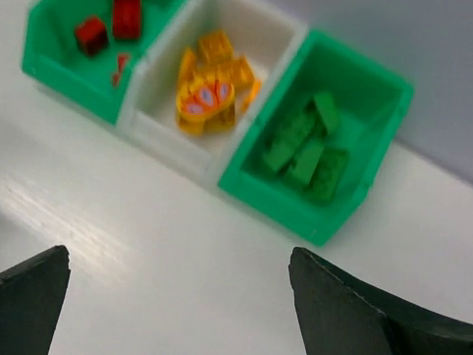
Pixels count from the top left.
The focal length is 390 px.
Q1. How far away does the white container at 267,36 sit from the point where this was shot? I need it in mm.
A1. Somewhere near 416 millimeters.

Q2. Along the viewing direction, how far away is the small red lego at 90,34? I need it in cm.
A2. Roughly 42.1 centimeters.

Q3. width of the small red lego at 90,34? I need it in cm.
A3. roughly 3.6 centimeters

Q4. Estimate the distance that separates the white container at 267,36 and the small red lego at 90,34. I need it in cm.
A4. Approximately 19.3 centimeters.

